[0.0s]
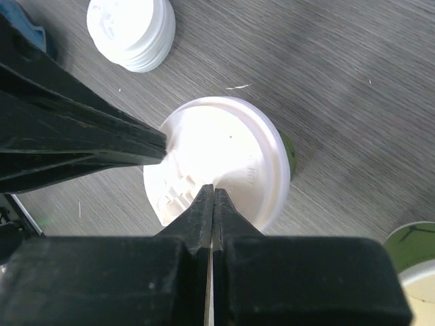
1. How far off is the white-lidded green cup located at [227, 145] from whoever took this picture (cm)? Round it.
approximately 14 cm
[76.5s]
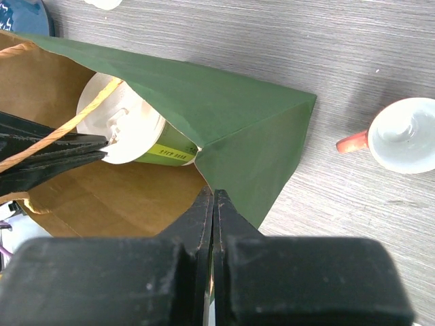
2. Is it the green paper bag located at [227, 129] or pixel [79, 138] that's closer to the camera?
the green paper bag located at [227, 129]
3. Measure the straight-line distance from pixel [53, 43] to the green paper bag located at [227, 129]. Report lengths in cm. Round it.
approximately 12 cm
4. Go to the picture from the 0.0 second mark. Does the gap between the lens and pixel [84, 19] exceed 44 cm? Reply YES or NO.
NO
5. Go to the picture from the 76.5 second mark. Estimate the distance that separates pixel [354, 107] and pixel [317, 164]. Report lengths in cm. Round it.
approximately 9 cm
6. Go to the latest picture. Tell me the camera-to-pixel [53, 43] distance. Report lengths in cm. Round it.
approximately 16 cm
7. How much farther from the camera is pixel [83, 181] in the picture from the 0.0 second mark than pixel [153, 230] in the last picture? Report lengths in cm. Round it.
17 cm
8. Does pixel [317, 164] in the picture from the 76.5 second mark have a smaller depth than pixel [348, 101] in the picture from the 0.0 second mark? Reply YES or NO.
NO
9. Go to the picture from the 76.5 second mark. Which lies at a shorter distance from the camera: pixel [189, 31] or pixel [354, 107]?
pixel [354, 107]
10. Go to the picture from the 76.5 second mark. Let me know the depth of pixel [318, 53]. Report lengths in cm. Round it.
approximately 33 cm
